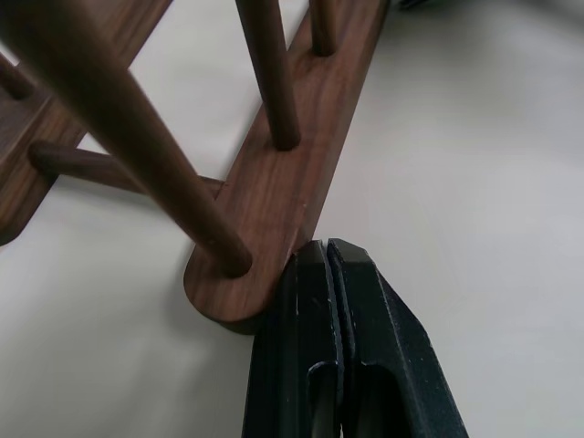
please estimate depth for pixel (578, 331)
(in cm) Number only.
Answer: 8.6
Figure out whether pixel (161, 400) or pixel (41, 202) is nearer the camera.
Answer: pixel (161, 400)
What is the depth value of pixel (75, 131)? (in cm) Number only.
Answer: 13.2
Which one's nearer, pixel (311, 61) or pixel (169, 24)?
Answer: pixel (311, 61)
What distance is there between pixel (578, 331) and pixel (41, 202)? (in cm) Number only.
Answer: 16.3
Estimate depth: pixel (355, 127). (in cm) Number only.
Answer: 11.6
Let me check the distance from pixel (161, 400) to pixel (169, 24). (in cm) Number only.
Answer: 15.3
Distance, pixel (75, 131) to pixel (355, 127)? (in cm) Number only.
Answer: 10.2
